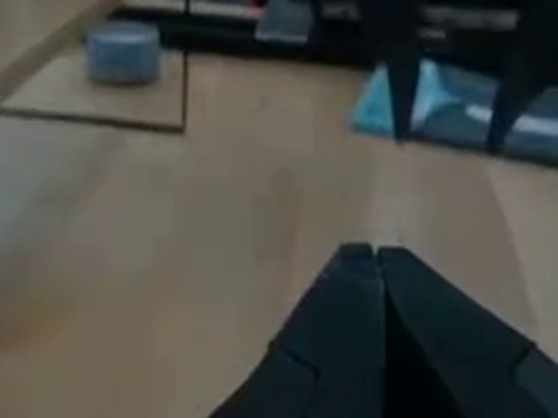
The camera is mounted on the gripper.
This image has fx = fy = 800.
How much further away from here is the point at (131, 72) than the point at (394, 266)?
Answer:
roughly 54.4 centimeters
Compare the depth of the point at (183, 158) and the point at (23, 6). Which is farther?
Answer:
the point at (183, 158)
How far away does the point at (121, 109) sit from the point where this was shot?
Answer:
roughly 60.6 centimeters
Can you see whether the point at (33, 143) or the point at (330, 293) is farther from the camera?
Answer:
the point at (33, 143)
